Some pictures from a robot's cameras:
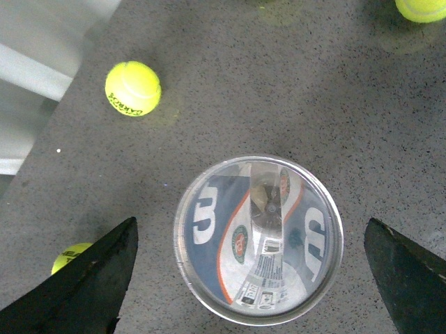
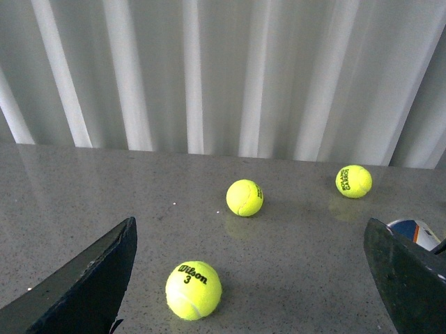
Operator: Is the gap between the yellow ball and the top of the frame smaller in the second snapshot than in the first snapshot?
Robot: No.
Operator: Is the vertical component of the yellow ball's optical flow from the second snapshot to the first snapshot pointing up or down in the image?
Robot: Up.
